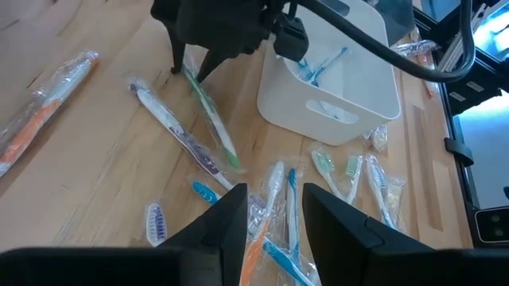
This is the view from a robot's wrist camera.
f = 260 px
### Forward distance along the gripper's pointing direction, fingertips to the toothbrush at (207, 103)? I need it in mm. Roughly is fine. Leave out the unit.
178

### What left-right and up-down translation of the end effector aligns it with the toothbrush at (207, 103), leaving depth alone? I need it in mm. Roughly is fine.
left: 62, up: 3

